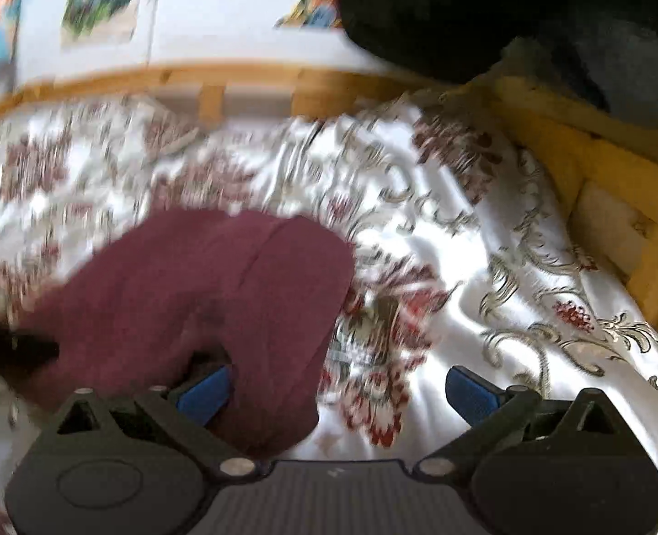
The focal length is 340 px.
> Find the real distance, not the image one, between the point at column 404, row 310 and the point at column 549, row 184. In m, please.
approximately 0.297 m
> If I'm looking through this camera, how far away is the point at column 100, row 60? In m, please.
approximately 0.571 m
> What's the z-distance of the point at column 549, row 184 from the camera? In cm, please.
approximately 35.1 cm
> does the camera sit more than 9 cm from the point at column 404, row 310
yes
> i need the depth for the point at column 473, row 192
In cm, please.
approximately 37.2 cm
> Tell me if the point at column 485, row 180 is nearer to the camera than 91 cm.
yes
